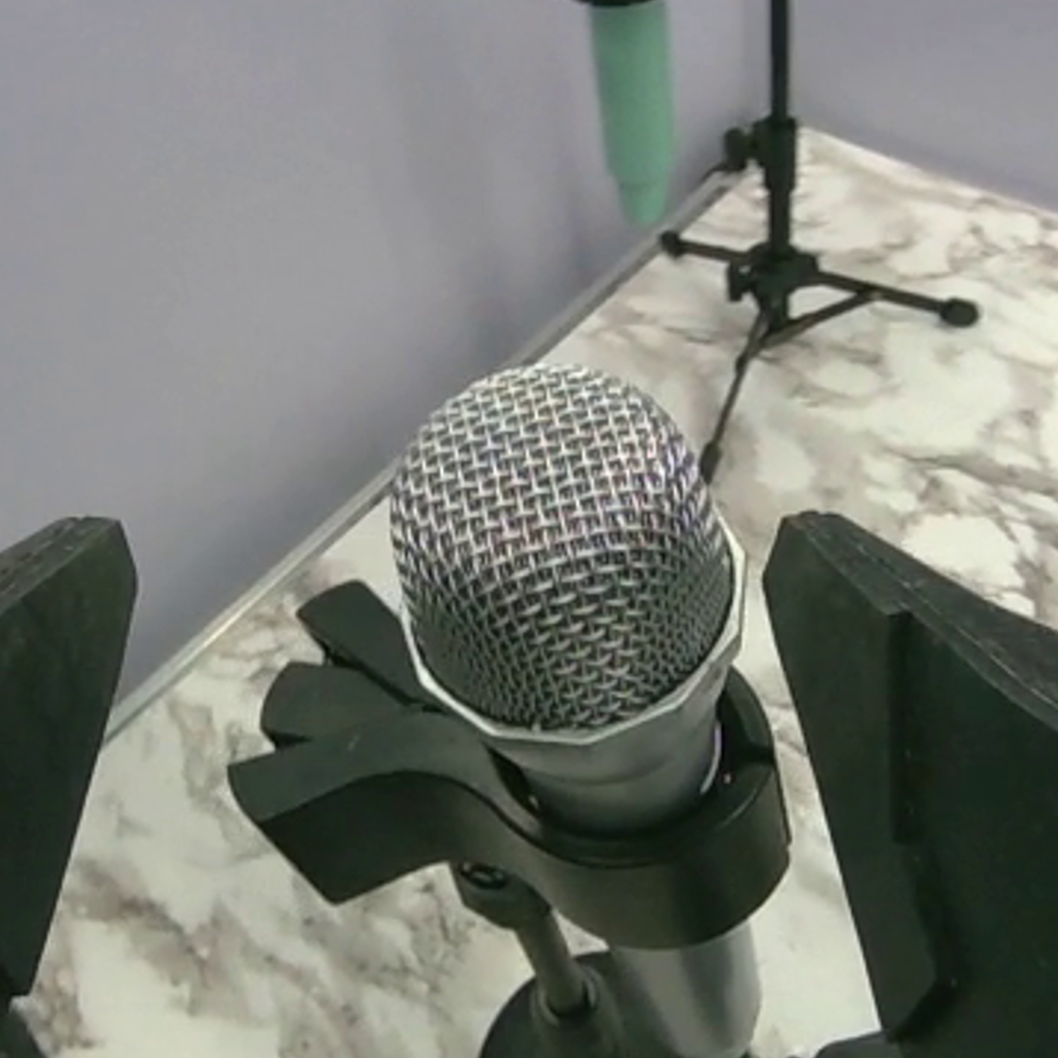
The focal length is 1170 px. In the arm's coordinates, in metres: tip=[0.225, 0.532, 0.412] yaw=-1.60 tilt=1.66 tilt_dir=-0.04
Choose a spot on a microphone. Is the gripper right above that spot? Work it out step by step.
Microphone: pixel (568, 565)
Spot straight below the gripper: (448, 546)
Error right in the image ≈ 0.015 m
Error up in the image ≈ -0.007 m
Image right, in the arm's axes = (cos(yaw), sin(yaw)) = (cos(-1.60), sin(-1.60)) = (-0.029, -1.000)
Image up, in the arm's axes = (-sin(yaw), cos(yaw)) = (1.000, -0.029)
Move = error right · image right + error up · image up = 0.015 · (-0.029, -1.000) + (-0.007) · (1.000, -0.029) = (-0.007, -0.015) m
New position = tip + move = (0.225, 0.532) + (-0.007, -0.015) = (0.218, 0.517) m
Length of the move = √((-0.007)² + (-0.015)²) = 0.017 m
Lined up (within 0.02 m)? 0.017 < 0.02, so yes
